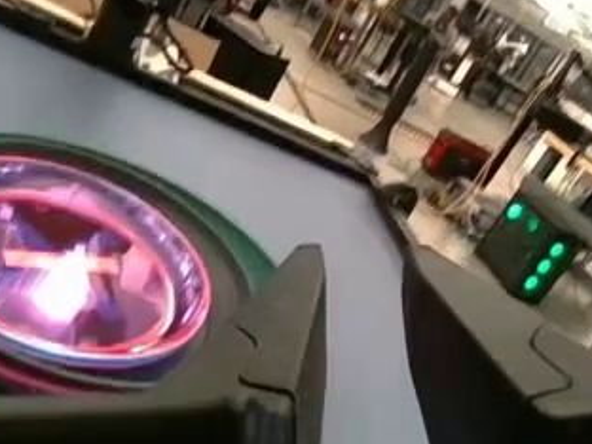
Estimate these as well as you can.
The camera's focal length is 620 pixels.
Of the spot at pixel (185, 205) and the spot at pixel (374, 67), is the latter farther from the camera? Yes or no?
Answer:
Yes.
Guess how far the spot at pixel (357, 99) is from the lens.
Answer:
Approximately 15.3 ft.
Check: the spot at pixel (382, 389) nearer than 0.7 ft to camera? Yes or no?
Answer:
No.
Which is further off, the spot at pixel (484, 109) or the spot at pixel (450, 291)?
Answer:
The spot at pixel (484, 109).
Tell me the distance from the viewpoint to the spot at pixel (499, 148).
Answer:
Approximately 13.5 ft.
